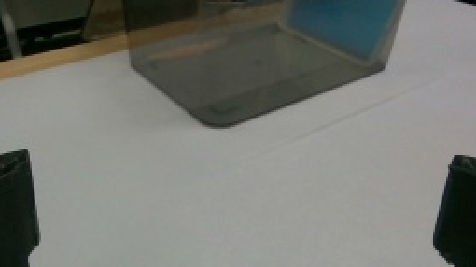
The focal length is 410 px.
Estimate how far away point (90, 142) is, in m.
0.31
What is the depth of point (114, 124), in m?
0.34
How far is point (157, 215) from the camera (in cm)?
25.0
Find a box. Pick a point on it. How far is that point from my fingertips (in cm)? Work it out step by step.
Where the fingertips would meet: at (232, 180), depth ≈ 11.4 cm
Box: at (262, 19), depth ≈ 29.0 cm
Forward = object depth - fingertip depth = 29.0 - 11.4 = 17.6 cm
Right of the fingertips ≈ 3.6 cm
Down from the fingertips ≈ -10.3 cm
Straight-line distance = √(forward² + right² + down²) = √(17.6² + 3.6² + (-10.3)²) = 20.7 cm
